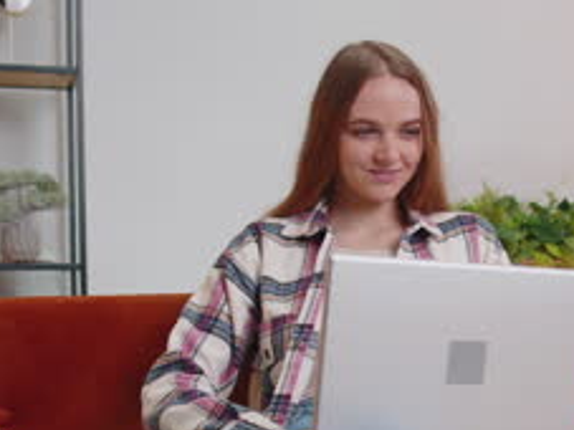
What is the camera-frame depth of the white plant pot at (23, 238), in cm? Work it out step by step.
Edges: (24, 215), (24, 263)
True span across the view ≈ 14.0 cm
Apparent span = 263 - 215 = 48 px
Focal length ≈ 1360 px
Depth = focal length * true span / apparent span = 1360 * 14.0 / 48 = 396.7 cm
